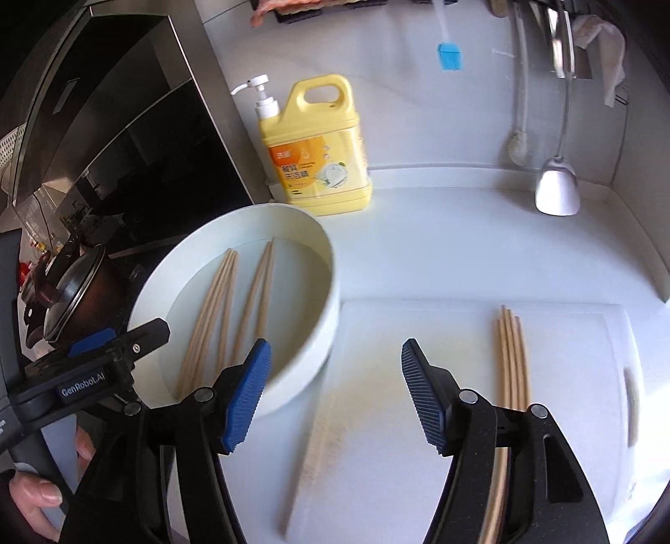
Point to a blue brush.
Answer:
(450, 57)

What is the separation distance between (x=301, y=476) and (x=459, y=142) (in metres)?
0.497

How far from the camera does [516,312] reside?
22.7 cm

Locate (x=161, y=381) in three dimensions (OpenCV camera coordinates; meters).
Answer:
(-0.219, 0.120, 0.252)

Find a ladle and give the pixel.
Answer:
(557, 184)

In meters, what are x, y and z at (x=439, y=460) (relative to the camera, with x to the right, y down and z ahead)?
(0.085, 0.145, 0.166)

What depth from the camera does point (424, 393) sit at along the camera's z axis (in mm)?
84

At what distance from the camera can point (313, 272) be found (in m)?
0.311

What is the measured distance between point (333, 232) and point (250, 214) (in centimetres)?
12.7

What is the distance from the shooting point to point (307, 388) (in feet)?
0.800

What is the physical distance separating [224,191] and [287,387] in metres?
0.358

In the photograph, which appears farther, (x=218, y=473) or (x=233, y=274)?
(x=233, y=274)

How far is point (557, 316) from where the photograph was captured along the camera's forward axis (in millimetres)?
207

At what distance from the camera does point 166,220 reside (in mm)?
473

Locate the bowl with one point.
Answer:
[318, 234]

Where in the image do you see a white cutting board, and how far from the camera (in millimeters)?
(398, 460), 175 millimeters

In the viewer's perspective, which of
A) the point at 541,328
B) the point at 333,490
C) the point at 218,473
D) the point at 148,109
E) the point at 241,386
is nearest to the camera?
the point at 218,473

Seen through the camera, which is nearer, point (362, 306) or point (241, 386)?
point (241, 386)

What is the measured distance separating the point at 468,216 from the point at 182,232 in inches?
22.39

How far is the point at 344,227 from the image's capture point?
387mm

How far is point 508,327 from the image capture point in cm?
21.3
